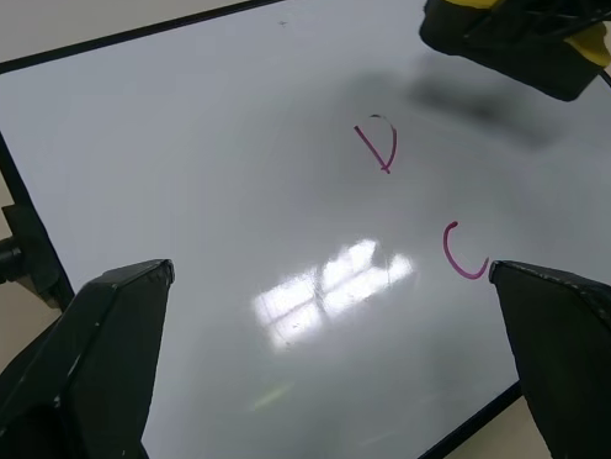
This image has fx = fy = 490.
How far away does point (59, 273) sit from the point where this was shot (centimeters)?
15.6 cm

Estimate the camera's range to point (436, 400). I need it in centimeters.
16.3 cm

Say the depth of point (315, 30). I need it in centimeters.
22.7 cm

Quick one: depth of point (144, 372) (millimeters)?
86 mm

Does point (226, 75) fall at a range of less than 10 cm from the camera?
No

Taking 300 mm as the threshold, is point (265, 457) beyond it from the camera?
No

